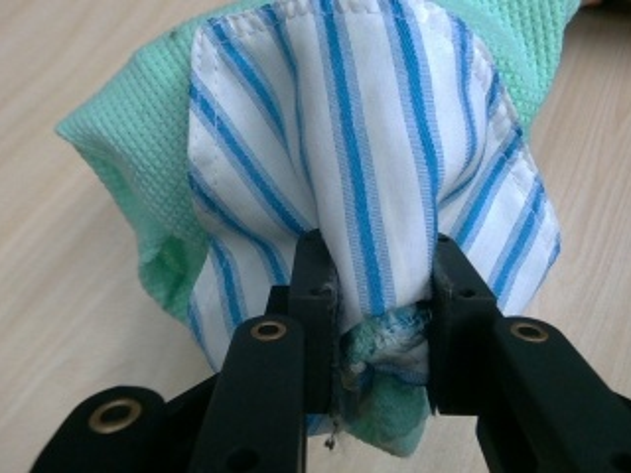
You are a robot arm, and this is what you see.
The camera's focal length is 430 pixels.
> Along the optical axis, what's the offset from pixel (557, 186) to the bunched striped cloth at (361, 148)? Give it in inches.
-5.9
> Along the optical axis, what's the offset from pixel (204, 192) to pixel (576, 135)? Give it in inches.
5.9
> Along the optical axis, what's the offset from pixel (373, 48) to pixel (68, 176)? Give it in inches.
5.1
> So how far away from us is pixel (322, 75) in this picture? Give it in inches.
3.3
